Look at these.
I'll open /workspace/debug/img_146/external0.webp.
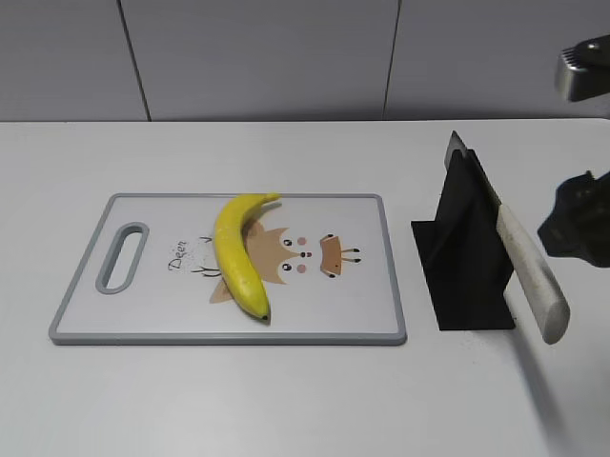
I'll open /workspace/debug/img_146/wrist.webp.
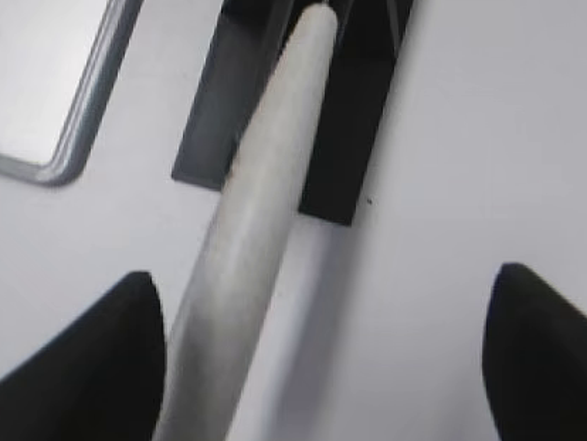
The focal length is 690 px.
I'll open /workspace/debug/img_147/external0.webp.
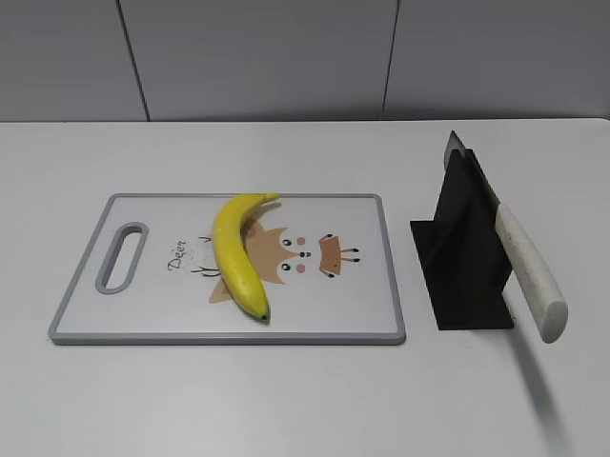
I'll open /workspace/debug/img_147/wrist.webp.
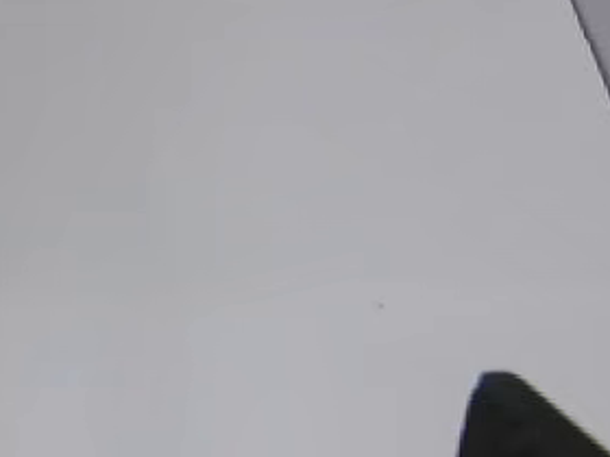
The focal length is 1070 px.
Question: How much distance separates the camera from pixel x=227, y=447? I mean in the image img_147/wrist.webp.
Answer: 379 mm from the camera.

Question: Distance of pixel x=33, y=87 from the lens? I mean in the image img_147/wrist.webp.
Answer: It's about 473 mm away.

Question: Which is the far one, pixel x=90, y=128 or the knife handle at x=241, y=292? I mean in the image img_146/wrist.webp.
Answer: I think pixel x=90, y=128.

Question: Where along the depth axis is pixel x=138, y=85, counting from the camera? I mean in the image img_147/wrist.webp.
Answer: That's 481 mm.

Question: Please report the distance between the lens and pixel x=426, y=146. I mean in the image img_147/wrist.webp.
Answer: About 480 mm from the camera.

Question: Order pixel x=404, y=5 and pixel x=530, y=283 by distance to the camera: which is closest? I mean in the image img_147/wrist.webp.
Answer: Pixel x=530, y=283, it seems.

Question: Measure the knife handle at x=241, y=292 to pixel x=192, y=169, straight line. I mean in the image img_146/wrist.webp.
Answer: Roughly 150 mm in a straight line.

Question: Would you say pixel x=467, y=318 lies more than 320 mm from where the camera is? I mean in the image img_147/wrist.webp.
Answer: yep

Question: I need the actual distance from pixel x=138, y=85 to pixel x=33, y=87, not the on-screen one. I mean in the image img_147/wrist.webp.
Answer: 47 mm

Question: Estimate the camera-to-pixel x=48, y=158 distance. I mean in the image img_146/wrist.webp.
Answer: About 289 mm from the camera.

